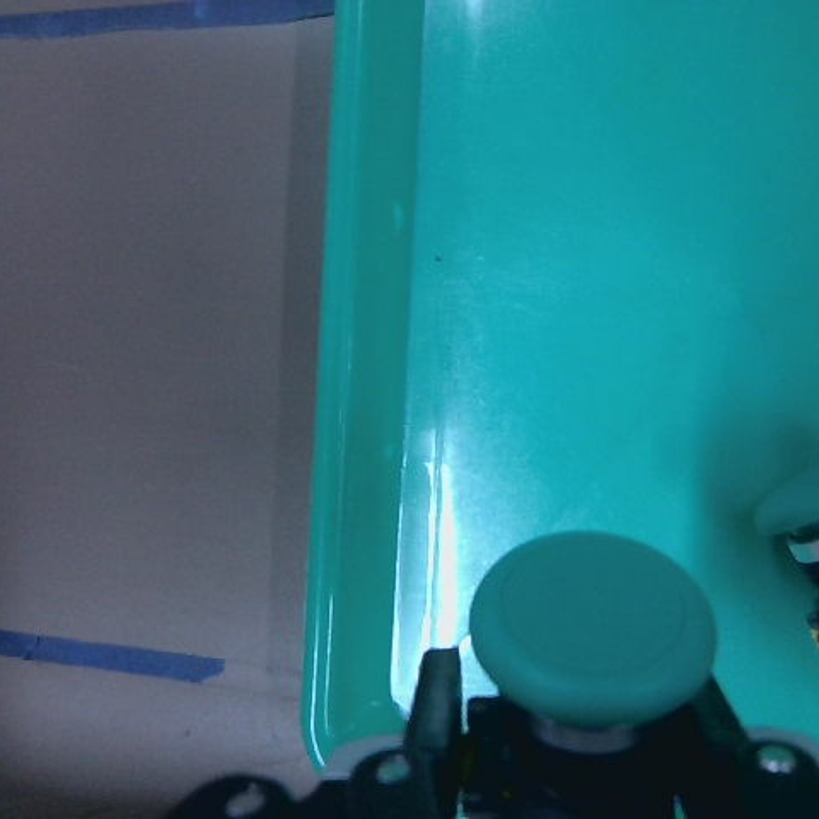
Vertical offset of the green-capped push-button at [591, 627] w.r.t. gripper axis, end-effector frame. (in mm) 25 up
